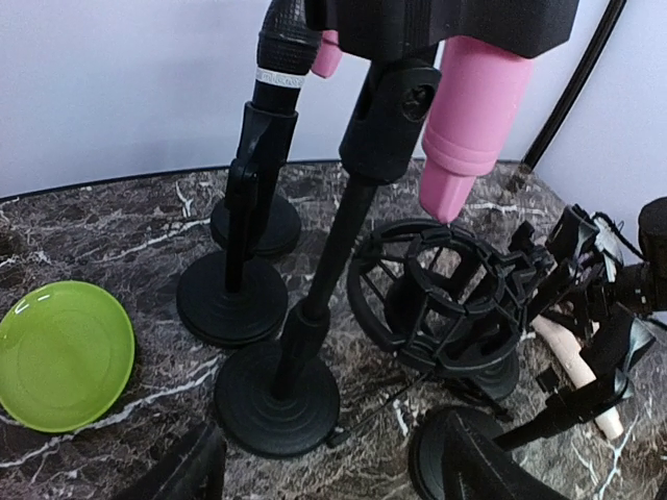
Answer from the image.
Input: If you compare how far the base disc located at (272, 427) and the green plate located at (66, 335) are from the gripper's fingertips, which one is farther?
[1] the green plate
[2] the base disc
Output: [1]
Input: Could you check if the stand located at (276, 391) is to the left or right of the green plate located at (66, 335) in this image?
[1] left
[2] right
Output: [2]
